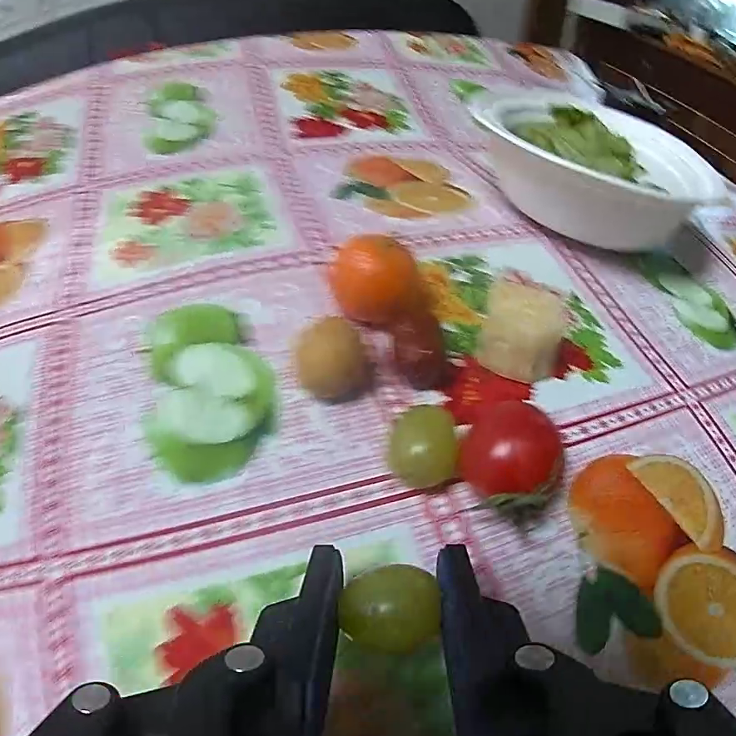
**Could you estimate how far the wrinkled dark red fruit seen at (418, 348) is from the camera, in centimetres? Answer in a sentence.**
In this image, the depth of the wrinkled dark red fruit seen at (418, 348) is roughly 17.6 cm.

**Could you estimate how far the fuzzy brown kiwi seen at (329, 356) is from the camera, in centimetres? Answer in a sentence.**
In this image, the depth of the fuzzy brown kiwi seen at (329, 356) is roughly 16.5 cm.

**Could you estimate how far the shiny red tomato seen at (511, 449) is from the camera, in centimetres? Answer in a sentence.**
In this image, the depth of the shiny red tomato seen at (511, 449) is roughly 14.1 cm.

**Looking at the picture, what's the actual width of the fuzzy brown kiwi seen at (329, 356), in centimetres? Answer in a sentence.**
The fuzzy brown kiwi seen at (329, 356) is roughly 2.5 cm across.

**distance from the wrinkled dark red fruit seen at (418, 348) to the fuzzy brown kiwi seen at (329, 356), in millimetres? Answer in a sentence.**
The wrinkled dark red fruit seen at (418, 348) and the fuzzy brown kiwi seen at (329, 356) are 32 mm apart.

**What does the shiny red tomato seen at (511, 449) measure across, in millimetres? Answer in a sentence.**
The span of the shiny red tomato seen at (511, 449) from edge to edge is 31 mm.

